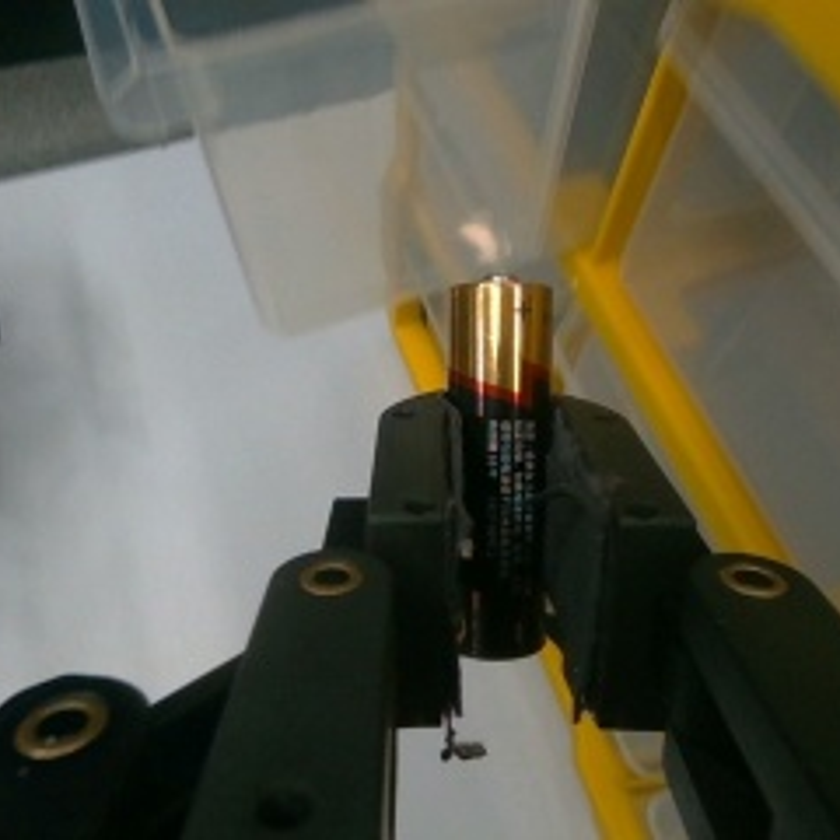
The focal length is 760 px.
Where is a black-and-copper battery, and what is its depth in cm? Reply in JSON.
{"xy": [498, 306], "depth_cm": 10.8}
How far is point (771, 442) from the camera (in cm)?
15.6
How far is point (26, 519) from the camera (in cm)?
38.2
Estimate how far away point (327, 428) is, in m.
0.410
